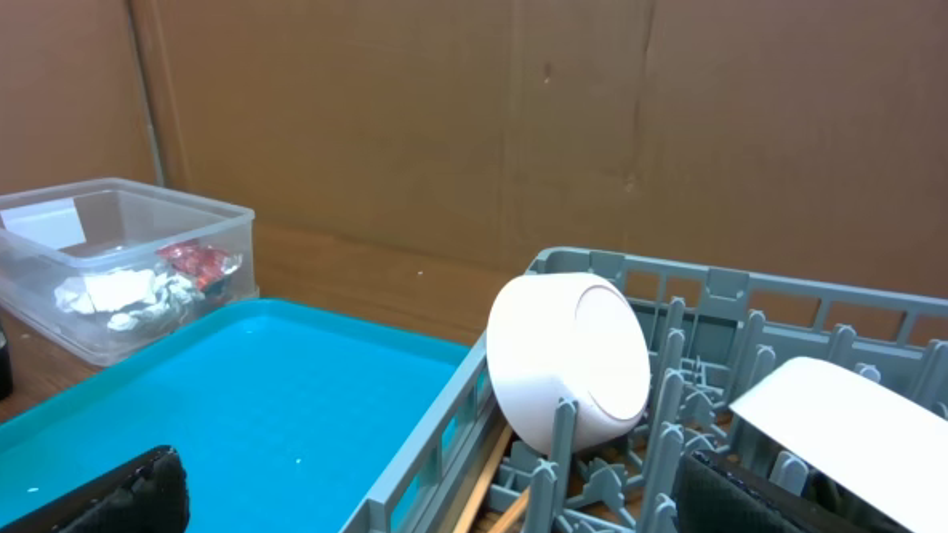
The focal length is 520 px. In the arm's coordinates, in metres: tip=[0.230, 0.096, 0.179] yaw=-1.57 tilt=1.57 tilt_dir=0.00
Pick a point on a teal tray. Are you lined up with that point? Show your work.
Teal tray: at (284, 391)
Going straight down, the gripper lands: below the image
Error right in the image: about -0.123 m
Error up in the image: about 0.287 m
Image right, in the arm's axes = (cos(yaw), sin(yaw)) = (cos(-1.57), sin(-1.57)) = (0.001, -1.000)
Image up, in the arm's axes = (-sin(yaw), cos(yaw)) = (1.000, 0.001)
Move = error right * image right + error up * image up = -0.123 * (0.001, -1.000) + 0.287 * (1.000, 0.001) = (0.287, 0.123) m
Goal = tip + move = (0.230, 0.096) + (0.287, 0.123) = (0.517, 0.219) m
Length of the move = sqrt(0.287^2 + 0.123^2) = 0.312 m
Lined up (within 0.02 m)? 0.312 >= 0.02, so no
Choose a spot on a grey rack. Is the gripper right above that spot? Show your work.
Grey rack: at (718, 346)
Going straight down, the gripper lands: below the image
Error right in the image: about 0.244 m
Error up in the image: about 0.308 m
Image right, in the arm's axes = (cos(yaw), sin(yaw)) = (cos(-1.57), sin(-1.57)) = (0.001, -1.000)
Image up, in the arm's axes = (-sin(yaw), cos(yaw)) = (1.000, 0.001)
Move = error right * image right + error up * image up = 0.244 * (0.001, -1.000) + 0.308 * (1.000, 0.001) = (0.308, -0.244) m
Goal = tip + move = (0.230, 0.096) + (0.308, -0.244) = (0.538, -0.148) m
Length of the move = sqrt(0.308^2 + (-0.244)^2) = 0.393 m
Lined up (within 0.02 m)? 0.393 >= 0.02, so no
